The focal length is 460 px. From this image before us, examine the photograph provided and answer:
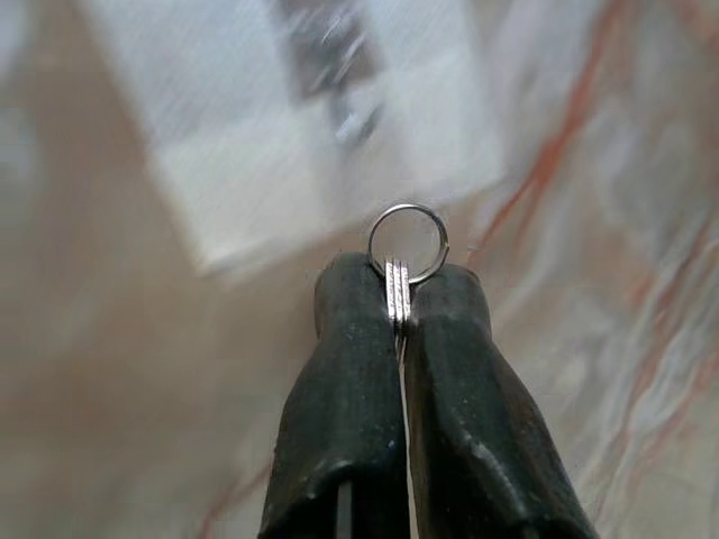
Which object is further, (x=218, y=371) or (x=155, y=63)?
(x=218, y=371)

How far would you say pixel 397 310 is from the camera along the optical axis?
8.6 centimetres

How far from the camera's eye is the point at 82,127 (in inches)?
3.81

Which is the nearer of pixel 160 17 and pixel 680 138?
pixel 160 17

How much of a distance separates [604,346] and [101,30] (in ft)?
0.861

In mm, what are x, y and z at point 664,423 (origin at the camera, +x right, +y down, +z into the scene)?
(229, 117, 342)

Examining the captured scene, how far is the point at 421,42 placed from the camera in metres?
0.130

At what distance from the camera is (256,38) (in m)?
0.108

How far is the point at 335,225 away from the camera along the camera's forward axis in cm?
13.3

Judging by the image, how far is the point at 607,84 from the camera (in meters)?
0.184

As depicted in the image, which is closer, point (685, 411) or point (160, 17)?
point (160, 17)

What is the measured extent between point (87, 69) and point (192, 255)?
0.150ft

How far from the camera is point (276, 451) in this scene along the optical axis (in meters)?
0.061

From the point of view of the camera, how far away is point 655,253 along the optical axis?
25.2cm

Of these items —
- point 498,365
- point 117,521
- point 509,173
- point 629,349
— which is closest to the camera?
point 498,365

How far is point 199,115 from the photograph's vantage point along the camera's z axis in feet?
0.351

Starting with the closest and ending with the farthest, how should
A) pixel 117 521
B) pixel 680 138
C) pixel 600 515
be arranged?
pixel 117 521
pixel 680 138
pixel 600 515

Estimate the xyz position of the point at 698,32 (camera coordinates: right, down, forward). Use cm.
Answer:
(15.4, -10.8, 20.7)

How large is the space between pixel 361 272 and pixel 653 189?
20.4cm

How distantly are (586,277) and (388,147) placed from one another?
137 millimetres

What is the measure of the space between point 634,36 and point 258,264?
17.7 cm

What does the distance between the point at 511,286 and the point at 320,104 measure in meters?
0.111

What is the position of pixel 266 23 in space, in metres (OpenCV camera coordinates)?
(-0.022, -0.058, 0.108)
